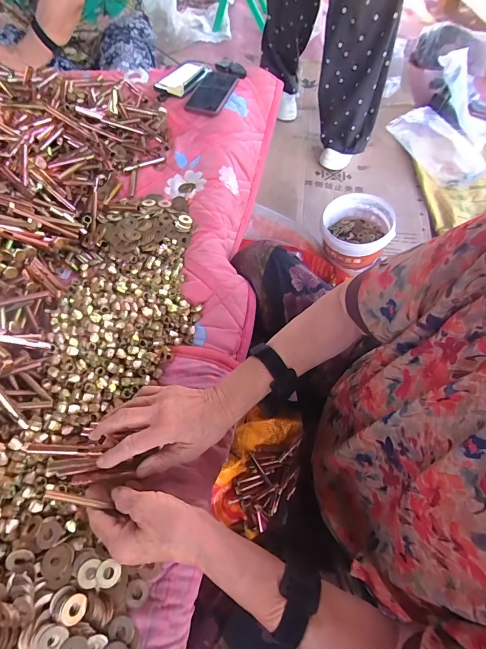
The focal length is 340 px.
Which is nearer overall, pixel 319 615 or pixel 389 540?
pixel 319 615

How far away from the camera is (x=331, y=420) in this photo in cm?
48.7

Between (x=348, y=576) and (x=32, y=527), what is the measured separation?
0.38 m

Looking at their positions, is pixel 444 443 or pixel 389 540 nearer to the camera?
pixel 444 443

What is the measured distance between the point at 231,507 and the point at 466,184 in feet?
4.80

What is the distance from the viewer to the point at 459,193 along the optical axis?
4.409ft

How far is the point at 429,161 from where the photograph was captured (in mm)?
1415

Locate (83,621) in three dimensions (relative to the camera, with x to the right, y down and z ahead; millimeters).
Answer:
(-156, 289, 329)

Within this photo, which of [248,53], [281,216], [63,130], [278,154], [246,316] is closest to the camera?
[246,316]

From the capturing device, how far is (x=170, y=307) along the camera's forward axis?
0.51m

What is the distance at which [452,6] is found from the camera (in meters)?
1.98

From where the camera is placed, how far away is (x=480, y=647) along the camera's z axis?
217 mm

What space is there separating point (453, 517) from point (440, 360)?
11.8 cm

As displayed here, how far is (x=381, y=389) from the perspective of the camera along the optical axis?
1.158 feet

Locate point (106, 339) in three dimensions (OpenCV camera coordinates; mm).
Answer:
(-187, 20, 460)

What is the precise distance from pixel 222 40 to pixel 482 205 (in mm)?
1847

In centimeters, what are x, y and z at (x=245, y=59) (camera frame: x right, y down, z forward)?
(1.5, -169.4, 215.5)

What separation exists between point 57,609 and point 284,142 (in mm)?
1639

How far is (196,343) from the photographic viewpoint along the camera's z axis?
19.90 inches

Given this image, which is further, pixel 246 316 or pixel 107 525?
pixel 246 316

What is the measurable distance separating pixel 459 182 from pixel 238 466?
1371 mm

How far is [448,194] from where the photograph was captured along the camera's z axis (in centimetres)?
133.8

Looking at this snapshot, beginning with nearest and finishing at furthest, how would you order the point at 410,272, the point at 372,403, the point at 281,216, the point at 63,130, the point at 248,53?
1. the point at 410,272
2. the point at 372,403
3. the point at 63,130
4. the point at 281,216
5. the point at 248,53
